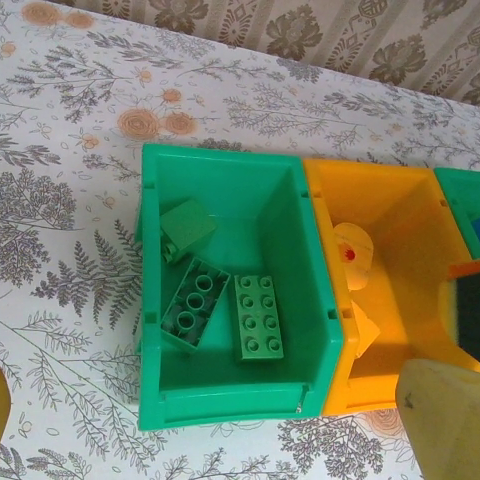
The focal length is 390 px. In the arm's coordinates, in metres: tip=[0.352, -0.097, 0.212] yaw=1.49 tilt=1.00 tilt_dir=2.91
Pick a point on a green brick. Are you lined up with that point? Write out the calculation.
Green brick: at (201, 289)
Going straight down, the gripper lands at: (133, 435)
Error right in the image ≈ 0.044 m
Error up in the image ≈ 0.102 m
Image right, in the arm's axes = (cos(yaw), sin(yaw)) = (cos(1.49), sin(1.49)) = (0.081, 0.997)
Image up, in the arm's axes = (-sin(yaw), cos(yaw)) = (-0.997, 0.081)
Move = error right × image right + error up × image up = 0.044 × (0.081, 0.997) + 0.102 × (-0.997, 0.081) = (-0.098, 0.052) m
Goal = tip + move = (0.352, -0.097) + (-0.098, 0.052) = (0.254, -0.045) m
Distance to move = √((-0.098)² + 0.052²) = 0.111 m
Lined up (within 0.02 m)? 0.111 ≥ 0.02, so no
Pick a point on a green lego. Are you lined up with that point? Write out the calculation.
Green lego: at (258, 337)
Going straight down, the gripper lands at: (133, 435)
Error right in the image ≈ 0.084 m
Error up in the image ≈ 0.064 m
Image right, in the arm's axes = (cos(yaw), sin(yaw)) = (cos(1.49), sin(1.49)) = (0.081, 0.997)
Image up, in the arm's axes = (-sin(yaw), cos(yaw)) = (-0.997, 0.081)
Move = error right × image right + error up × image up = 0.084 × (0.081, 0.997) + 0.064 × (-0.997, 0.081) = (-0.057, 0.089) m
Goal = tip + move = (0.352, -0.097) + (-0.057, 0.089) = (0.295, -0.008) m
Distance to move = √((-0.057)² + 0.089²) = 0.106 m
Lined up (within 0.02 m)? 0.106 ≥ 0.02, so no
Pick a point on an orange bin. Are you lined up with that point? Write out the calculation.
Orange bin: at (398, 205)
Going straight down, the gripper lands at: (133, 435)
Error right in the image ≈ 0.214 m
Error up in the image ≈ 0.179 m
Image right, in the arm's axes = (cos(yaw), sin(yaw)) = (cos(1.49), sin(1.49)) = (0.081, 0.997)
Image up, in the arm's axes = (-sin(yaw), cos(yaw)) = (-0.997, 0.081)
Move = error right × image right + error up × image up = 0.214 × (0.081, 0.997) + 0.179 × (-0.997, 0.081) = (-0.161, 0.228) m
Goal = tip + move = (0.352, -0.097) + (-0.161, 0.228) = (0.191, 0.131) m
Distance to move = √((-0.161)² + 0.228²) = 0.279 m
Lined up (within 0.02 m)? 0.279 ≥ 0.02, so no
